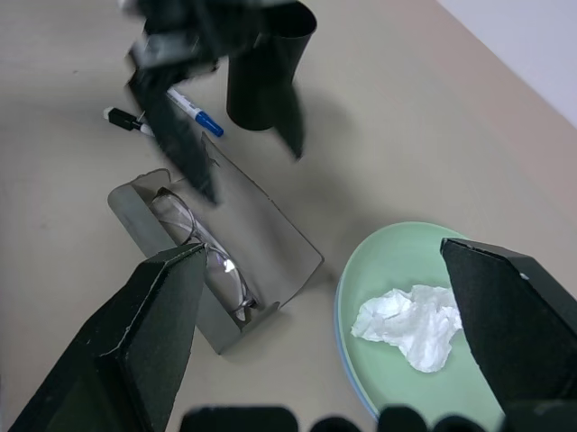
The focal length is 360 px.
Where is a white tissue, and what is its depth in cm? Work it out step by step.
Pixel: (417, 321)
Endpoints: (368, 300), (450, 337)
Span in pixels = sqrt((450 - 368)^2 + (337 - 300)^2) = 90 px
Real span ≈ 7.1 cm
Distance from the camera = focal length * real span / span in pixels = 360 * 7.1 / 90 = 28.4 cm
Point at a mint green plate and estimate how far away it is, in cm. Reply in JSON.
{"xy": [398, 256], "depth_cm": 31.5}
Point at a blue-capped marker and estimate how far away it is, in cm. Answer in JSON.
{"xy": [201, 117], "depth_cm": 35.3}
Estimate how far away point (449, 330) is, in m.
0.28
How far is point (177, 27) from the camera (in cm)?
17.1
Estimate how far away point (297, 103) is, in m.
0.23
